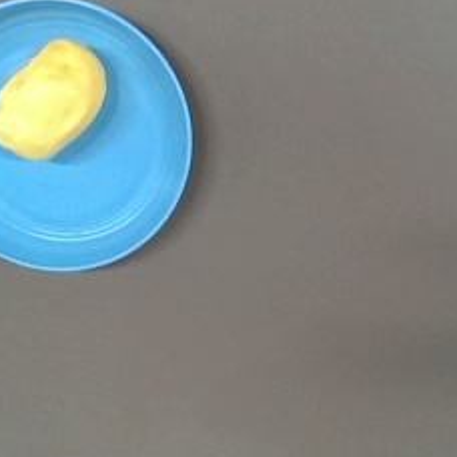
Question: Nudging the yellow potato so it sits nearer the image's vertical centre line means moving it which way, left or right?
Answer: right

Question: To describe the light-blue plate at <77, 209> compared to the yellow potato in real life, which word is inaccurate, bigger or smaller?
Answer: smaller

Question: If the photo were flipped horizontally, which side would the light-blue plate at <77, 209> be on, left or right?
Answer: right

